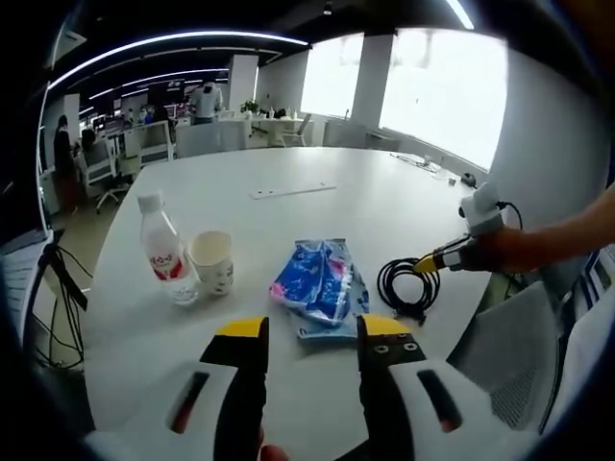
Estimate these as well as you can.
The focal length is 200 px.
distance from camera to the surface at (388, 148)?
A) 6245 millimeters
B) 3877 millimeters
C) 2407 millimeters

C)

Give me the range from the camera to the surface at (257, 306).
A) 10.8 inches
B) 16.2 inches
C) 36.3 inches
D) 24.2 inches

A)

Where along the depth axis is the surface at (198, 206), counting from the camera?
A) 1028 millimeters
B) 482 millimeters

B)

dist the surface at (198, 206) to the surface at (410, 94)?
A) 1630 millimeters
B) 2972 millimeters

B)

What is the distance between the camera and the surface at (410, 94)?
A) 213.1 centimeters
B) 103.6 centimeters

A)

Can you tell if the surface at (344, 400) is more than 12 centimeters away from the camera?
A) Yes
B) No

A)

